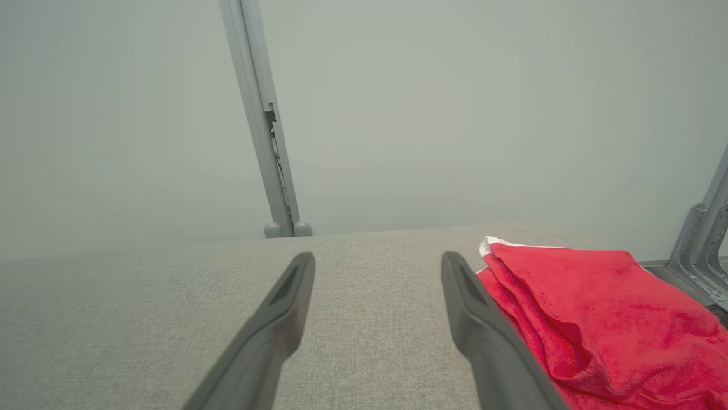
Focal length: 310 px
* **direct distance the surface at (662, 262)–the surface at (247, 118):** 106.3 cm
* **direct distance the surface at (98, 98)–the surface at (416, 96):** 63.8 cm
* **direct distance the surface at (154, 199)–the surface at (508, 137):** 79.8 cm
